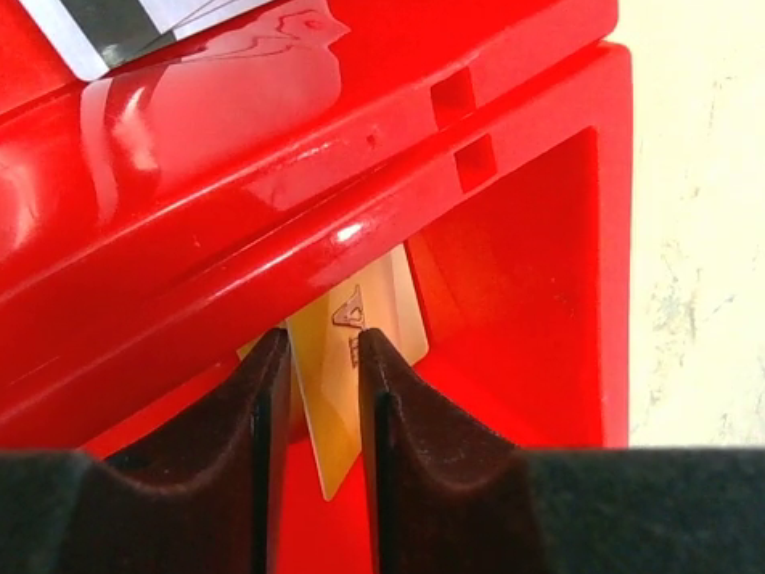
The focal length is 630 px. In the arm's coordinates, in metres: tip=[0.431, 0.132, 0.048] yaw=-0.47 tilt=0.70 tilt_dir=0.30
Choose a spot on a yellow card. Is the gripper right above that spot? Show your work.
Yellow card: at (376, 296)
Where the gripper would land: (316, 332)
Error right in the image ≈ 0.026 m
Error up in the image ≈ -0.002 m
Image right, in the arm's axes = (cos(yaw), sin(yaw)) = (cos(-0.47), sin(-0.47)) = (0.892, -0.453)
Image up, in the arm's axes = (-sin(yaw), cos(yaw)) = (0.453, 0.892)
Move = error right × image right + error up × image up = 0.026 × (0.892, -0.453) + (-0.002) × (0.453, 0.892) = (0.022, -0.014) m
Target = tip + move = (0.431, 0.132) + (0.022, -0.014) = (0.453, 0.118) m
Distance to move = √(0.022² + (-0.014)²) = 0.026 m
Lined up (within 0.02 m)? 0.026 ≥ 0.02, so no
